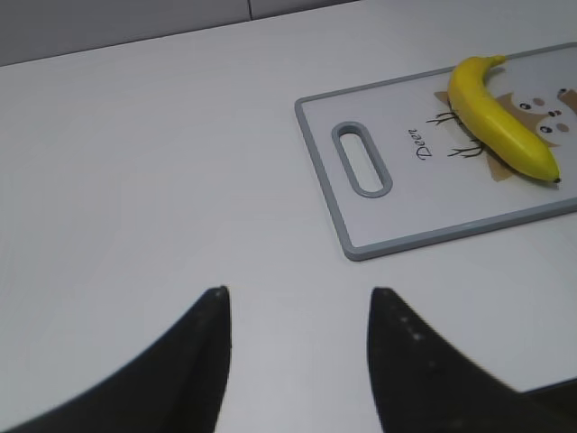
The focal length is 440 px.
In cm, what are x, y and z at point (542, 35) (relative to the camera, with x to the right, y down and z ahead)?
(32.1, -21.4, 57.0)

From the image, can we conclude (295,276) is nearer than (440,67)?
Yes

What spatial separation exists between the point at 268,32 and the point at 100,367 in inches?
18.90

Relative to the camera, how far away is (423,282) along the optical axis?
0.369 metres

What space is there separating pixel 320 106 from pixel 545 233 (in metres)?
0.263

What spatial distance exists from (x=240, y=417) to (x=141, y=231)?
0.198 meters

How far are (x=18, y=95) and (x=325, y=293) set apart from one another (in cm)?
48.8

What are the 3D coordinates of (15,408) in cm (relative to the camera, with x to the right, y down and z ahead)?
(-20.4, 15.2, 33.0)

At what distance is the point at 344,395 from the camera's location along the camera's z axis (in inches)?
12.55

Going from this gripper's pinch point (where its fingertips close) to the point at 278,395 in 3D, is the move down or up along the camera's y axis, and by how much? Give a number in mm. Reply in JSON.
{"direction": "down", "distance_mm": 107}

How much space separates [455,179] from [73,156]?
408mm

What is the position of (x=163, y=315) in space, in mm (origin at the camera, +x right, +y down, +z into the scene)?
(-106, 93, 368)

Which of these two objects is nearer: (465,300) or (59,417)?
(59,417)

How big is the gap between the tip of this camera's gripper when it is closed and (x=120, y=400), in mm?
59

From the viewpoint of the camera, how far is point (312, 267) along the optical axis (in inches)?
15.20

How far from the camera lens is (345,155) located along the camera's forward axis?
18.05 inches

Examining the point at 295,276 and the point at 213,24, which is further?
the point at 213,24

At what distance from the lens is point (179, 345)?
9.3cm

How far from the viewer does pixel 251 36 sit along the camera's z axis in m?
0.626

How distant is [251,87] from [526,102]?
1.030ft

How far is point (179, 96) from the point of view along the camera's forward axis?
0.552m

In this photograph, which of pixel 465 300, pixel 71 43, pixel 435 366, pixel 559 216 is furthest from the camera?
pixel 71 43

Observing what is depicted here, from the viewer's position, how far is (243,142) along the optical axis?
491 mm

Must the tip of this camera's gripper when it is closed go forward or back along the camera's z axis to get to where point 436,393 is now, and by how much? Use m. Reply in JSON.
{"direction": "back", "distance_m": 0.035}

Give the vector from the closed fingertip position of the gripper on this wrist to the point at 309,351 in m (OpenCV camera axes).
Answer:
(0.012, 0.081, 0.220)

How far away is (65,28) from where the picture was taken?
61.2cm

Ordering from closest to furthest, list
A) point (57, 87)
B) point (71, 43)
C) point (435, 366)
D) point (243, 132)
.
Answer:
point (435, 366)
point (243, 132)
point (57, 87)
point (71, 43)
